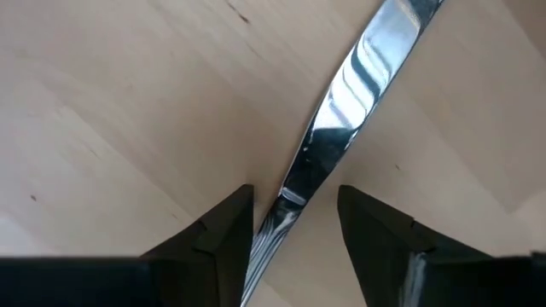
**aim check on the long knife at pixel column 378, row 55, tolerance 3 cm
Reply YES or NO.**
NO.

